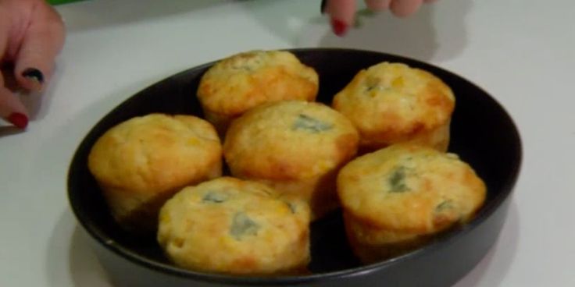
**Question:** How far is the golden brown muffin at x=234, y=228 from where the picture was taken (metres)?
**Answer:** About 0.55m from the camera.

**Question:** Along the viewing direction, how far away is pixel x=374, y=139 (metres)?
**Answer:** Maybe 0.63m.

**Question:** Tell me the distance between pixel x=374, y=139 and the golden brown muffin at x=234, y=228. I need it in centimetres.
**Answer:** I'd say 12cm.

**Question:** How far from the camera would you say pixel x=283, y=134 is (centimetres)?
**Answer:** About 61cm.

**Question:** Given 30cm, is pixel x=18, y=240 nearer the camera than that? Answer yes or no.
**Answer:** No.

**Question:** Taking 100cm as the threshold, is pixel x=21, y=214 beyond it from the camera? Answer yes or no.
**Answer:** No.

